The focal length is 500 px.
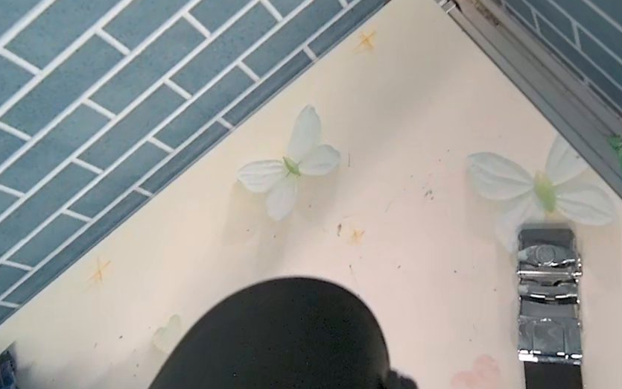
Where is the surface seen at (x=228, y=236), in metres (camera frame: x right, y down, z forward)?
(-0.079, 0.035, 0.527)

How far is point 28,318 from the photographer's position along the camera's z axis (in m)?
0.646

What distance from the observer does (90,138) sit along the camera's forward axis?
53.6 centimetres

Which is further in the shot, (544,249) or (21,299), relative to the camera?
(21,299)

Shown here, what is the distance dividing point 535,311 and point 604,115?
16.0cm

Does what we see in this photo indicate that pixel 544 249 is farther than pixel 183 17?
No

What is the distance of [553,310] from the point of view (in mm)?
346

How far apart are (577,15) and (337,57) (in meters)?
0.257

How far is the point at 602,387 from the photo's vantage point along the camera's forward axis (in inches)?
12.73

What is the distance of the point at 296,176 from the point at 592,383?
294 millimetres

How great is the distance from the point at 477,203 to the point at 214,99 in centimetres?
29.8

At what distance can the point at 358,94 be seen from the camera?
19.60 inches

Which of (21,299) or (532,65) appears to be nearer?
(532,65)

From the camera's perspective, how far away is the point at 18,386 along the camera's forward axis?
0.593m

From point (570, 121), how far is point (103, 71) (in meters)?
0.419

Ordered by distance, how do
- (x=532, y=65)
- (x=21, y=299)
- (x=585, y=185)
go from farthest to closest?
(x=21, y=299) → (x=532, y=65) → (x=585, y=185)

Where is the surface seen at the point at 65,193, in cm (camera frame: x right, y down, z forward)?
(-26.4, -0.7, 58.1)

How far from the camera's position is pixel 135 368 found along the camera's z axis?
0.534m

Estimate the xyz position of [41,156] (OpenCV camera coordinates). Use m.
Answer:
(-0.268, -0.041, 0.533)

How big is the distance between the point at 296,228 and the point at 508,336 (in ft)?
0.680

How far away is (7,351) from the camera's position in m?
0.642

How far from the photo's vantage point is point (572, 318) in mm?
339

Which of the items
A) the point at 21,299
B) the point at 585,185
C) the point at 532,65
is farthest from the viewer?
the point at 21,299
